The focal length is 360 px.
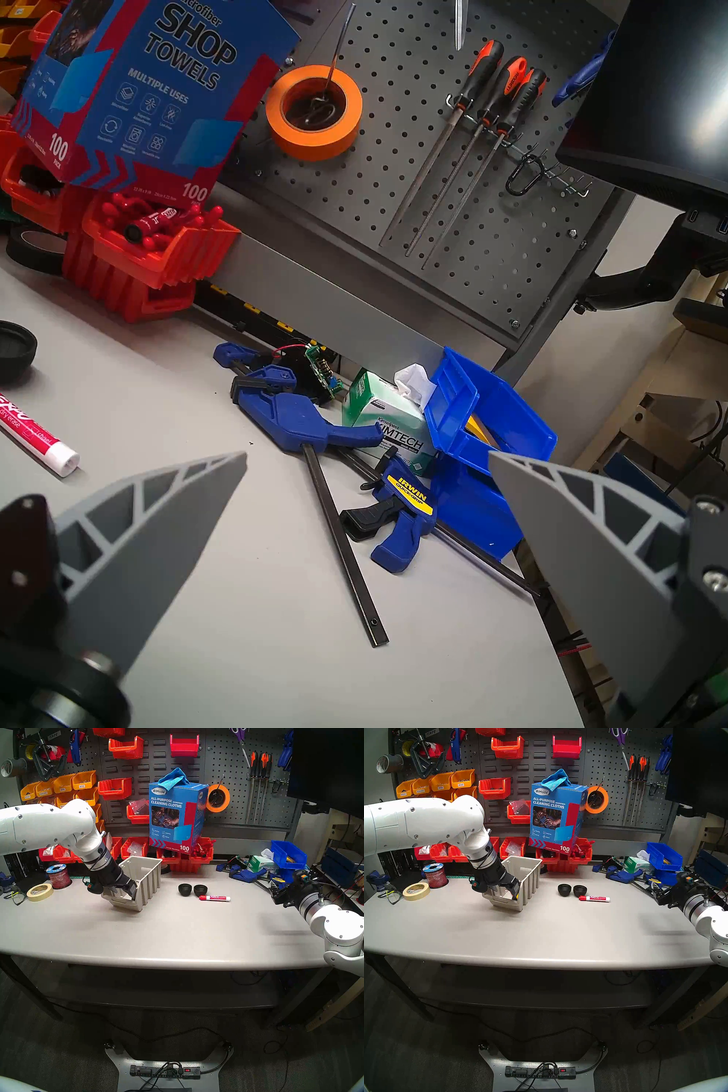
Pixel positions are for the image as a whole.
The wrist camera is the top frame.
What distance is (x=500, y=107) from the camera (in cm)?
41.2

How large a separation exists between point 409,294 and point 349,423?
226 mm

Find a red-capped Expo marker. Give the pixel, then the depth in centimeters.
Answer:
(16, 419), 20.0 centimeters

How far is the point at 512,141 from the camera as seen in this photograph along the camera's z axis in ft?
1.429

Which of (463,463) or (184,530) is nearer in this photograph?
(184,530)

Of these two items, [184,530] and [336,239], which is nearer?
[184,530]

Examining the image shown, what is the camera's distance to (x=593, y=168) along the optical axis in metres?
0.281

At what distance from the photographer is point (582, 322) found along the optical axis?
0.635 metres

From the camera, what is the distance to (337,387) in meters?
0.510

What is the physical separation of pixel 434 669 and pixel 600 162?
1.384 ft

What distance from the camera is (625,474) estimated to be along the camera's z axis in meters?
0.513

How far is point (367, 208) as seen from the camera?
47.5 cm

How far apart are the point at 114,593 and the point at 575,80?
1.795 feet

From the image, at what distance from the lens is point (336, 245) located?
0.494m

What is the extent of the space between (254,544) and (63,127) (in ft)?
1.257

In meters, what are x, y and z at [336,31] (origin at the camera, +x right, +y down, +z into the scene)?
(-0.039, -0.446, 0.410)

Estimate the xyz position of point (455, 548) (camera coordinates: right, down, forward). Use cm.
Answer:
(9.9, 19.9, 37.0)

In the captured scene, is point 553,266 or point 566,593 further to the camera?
point 553,266
